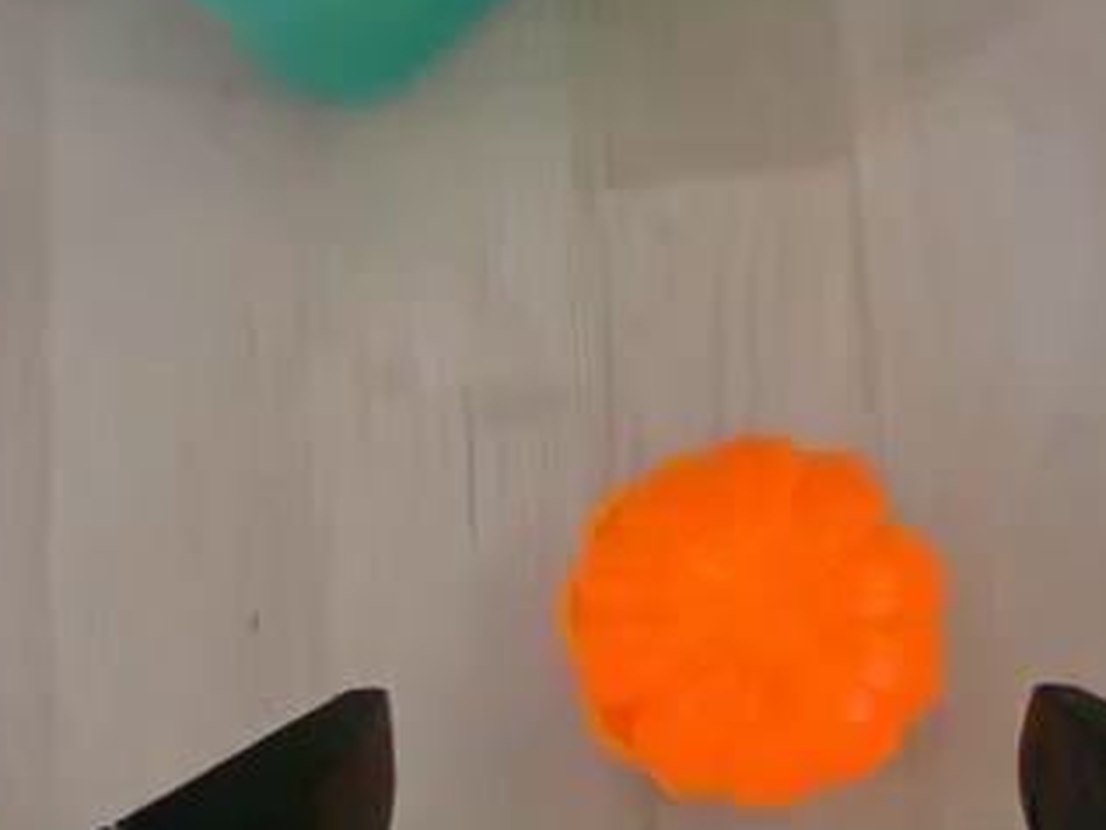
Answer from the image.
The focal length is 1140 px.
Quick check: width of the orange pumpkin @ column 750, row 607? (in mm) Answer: 51 mm.
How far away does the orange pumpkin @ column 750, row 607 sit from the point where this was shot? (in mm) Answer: 149 mm.
